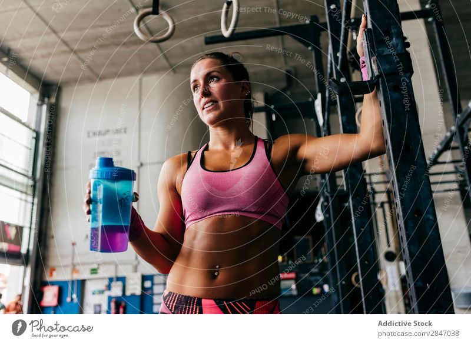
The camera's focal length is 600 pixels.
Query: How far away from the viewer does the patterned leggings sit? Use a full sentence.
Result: The distance from the camera to the patterned leggings is 1.58 m.
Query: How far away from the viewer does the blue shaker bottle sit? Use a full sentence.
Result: The distance from the camera to the blue shaker bottle is 1.54 m.
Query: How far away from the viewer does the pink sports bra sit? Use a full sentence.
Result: The distance from the camera to the pink sports bra is 1.64 m.
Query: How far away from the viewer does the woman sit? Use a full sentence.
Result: The distance from the camera to the woman is 1.63 m.
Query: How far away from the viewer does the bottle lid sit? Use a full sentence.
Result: The distance from the camera to the bottle lid is 1.54 m.
